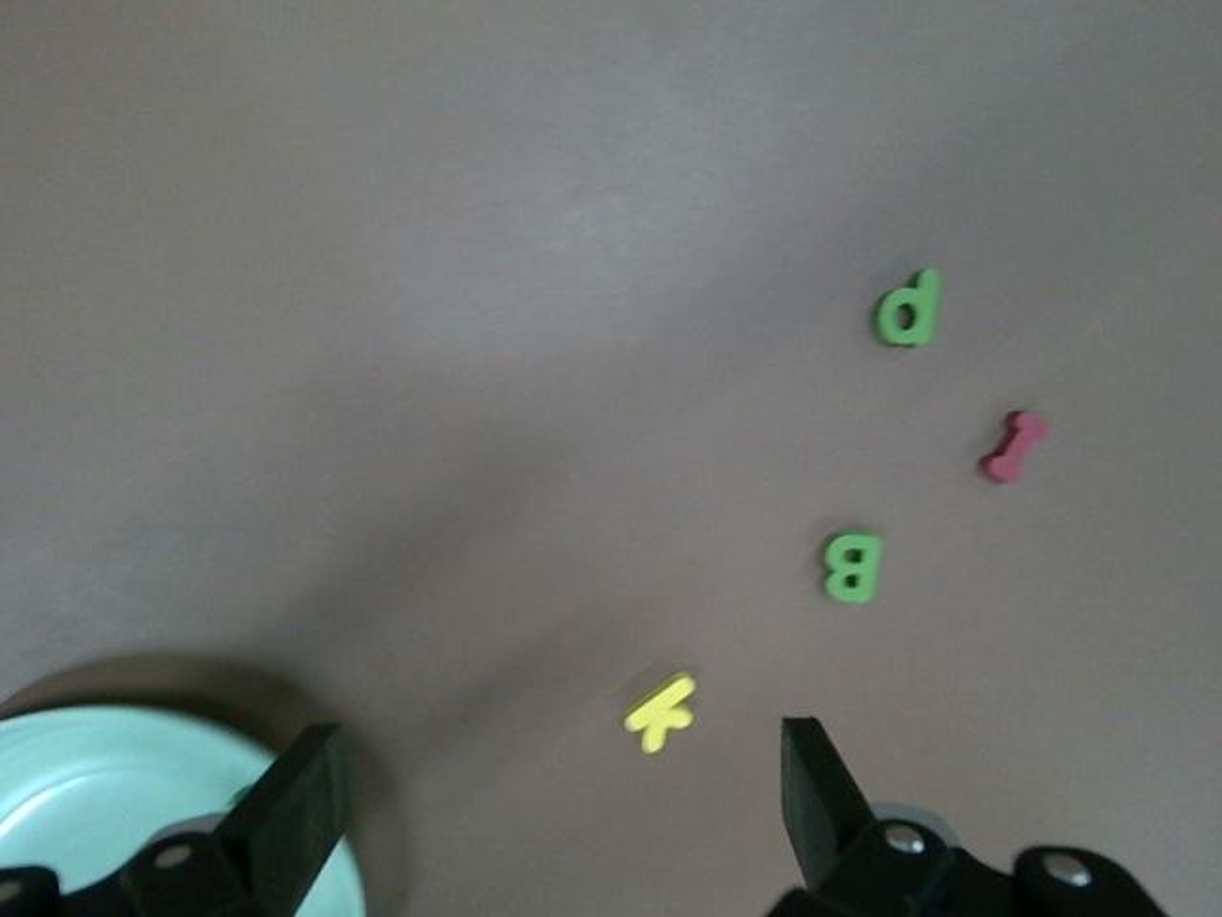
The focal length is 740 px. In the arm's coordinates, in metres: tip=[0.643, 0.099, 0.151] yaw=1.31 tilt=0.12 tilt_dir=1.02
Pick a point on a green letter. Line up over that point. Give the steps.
Green letter: at (854, 553)
Going straight down, the gripper lands at: (545, 549)
Offset right in the picture ≈ 0.139 m
Offset up in the picture ≈ -0.008 m
Picture right, in the arm's axes = (cos(yaw), sin(yaw)) = (cos(1.31), sin(1.31)) = (0.258, 0.966)
Picture up, in the arm's axes = (-sin(yaw), cos(yaw)) = (-0.966, 0.258)
Move = offset right · picture right + offset up · picture up = 0.139 · (0.258, 0.966) + (-0.008) · (-0.966, 0.258) = (0.044, 0.132) m
Target = tip + move = (0.643, 0.099) + (0.044, 0.132) = (0.687, 0.231) m
Distance to move = √(0.044² + 0.132²) = 0.139 m
Already lined up (within 0.02 m)? 0.139 ≥ 0.02, so no
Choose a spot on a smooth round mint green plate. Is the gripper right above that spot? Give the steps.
Smooth round mint green plate: at (96, 778)
Going straight down, the gripper lands at: (545, 549)
Offset right in the picture ≈ -0.185 m
Offset up in the picture ≈ -0.087 m
Picture right, in the arm's axes = (cos(yaw), sin(yaw)) = (cos(1.31), sin(1.31)) = (0.258, 0.966)
Picture up, in the arm's axes = (-sin(yaw), cos(yaw)) = (-0.966, 0.258)
Move = offset right · picture right + offset up · picture up = -0.185 · (0.258, 0.966) + (-0.087) · (-0.966, 0.258) = (0.036, -0.201) m
Target = tip + move = (0.643, 0.099) + (0.036, -0.201) = (0.679, -0.102) m
Distance to move = √(0.036² + (-0.201)²) = 0.204 m
Lined up (within 0.02 m)? 0.204 ≥ 0.02, so no
